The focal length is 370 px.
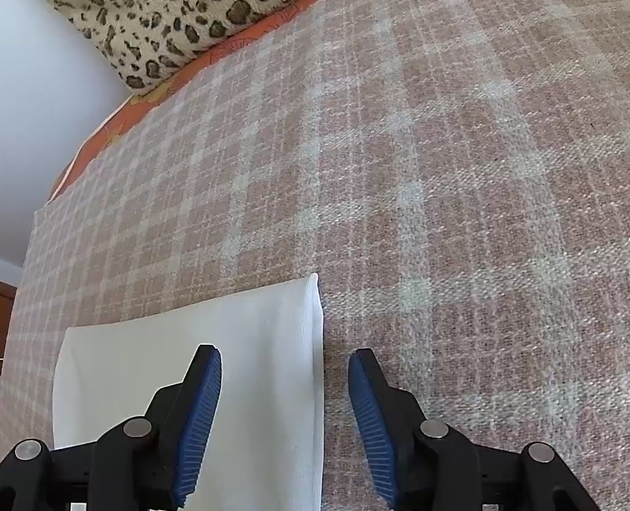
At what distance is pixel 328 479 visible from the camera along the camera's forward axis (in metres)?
0.118

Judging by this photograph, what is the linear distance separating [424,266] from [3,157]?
911 mm

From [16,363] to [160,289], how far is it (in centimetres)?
38.9

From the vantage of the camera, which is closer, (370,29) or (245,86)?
(370,29)

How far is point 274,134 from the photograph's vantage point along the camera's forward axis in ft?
0.661

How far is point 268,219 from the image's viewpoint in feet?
0.588

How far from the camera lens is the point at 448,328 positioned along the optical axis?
0.116m

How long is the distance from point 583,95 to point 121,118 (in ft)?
1.577

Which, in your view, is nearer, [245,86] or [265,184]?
[265,184]

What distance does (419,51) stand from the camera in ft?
0.530

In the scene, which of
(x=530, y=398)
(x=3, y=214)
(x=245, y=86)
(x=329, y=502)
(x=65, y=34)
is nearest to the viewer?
(x=530, y=398)

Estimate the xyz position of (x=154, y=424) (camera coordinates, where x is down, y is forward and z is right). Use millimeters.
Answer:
(37, 71, -35)

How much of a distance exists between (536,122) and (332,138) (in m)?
0.094

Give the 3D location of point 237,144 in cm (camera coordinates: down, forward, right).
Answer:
(-6.9, 22.0, -4.7)

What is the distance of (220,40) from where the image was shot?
12.09 inches

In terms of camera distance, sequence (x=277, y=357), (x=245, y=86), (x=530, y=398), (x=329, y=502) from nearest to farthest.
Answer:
1. (x=530, y=398)
2. (x=329, y=502)
3. (x=277, y=357)
4. (x=245, y=86)

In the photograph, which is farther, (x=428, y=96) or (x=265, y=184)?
(x=265, y=184)

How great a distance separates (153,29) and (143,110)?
97mm

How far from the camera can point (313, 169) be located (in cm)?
17.1

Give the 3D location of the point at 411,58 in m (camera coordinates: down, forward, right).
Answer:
(-0.097, 0.163, 0.049)

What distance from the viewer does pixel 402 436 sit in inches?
2.85

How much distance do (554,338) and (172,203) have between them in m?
0.230

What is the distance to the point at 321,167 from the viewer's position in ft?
0.555
